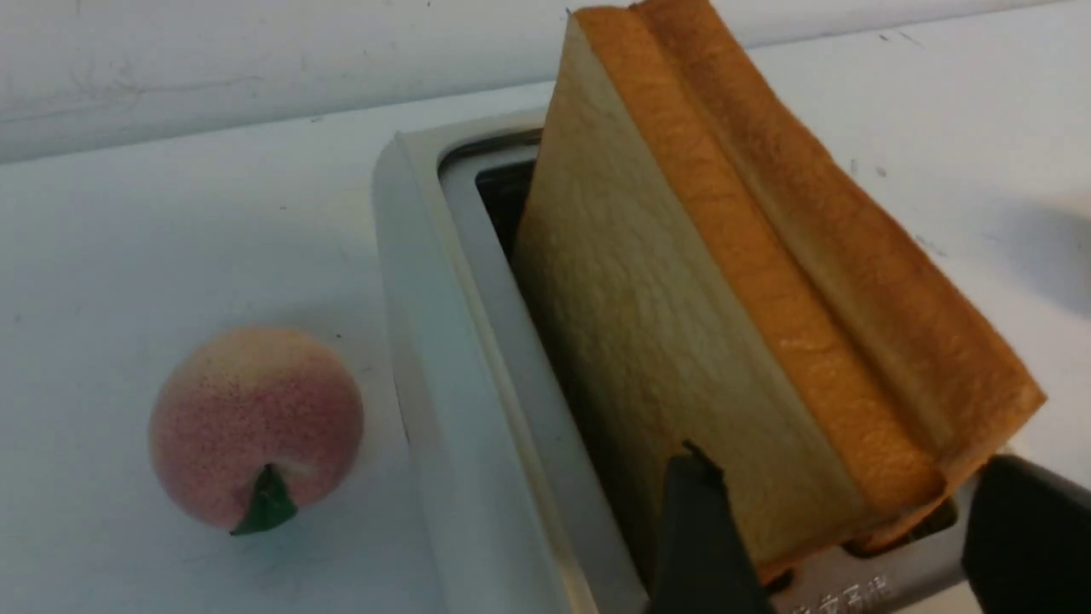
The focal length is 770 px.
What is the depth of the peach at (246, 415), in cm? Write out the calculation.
Actual size ≈ 7.2 cm
Endpoints: (203, 345), (304, 507)
Apparent size = √((304 − 203)² + (507 − 345)²) = 191 px
Depth = focal length × actual size / apparent size = 770 × 7.2 / 191 = 29.0 cm
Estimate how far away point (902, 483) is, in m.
0.11
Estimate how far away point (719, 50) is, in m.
0.16
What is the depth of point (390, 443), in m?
0.35
